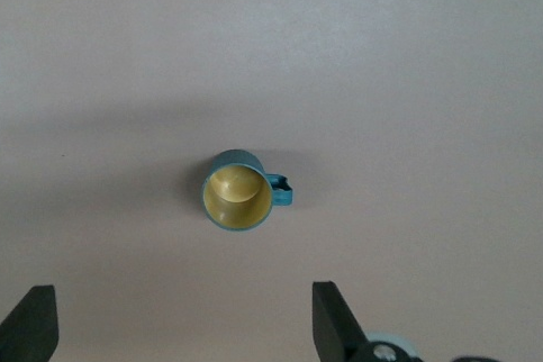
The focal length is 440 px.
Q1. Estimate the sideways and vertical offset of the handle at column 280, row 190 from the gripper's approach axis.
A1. right: 9.5 centimetres, then down: 5.7 centimetres

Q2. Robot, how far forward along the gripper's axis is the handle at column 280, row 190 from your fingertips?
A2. 37.2 centimetres

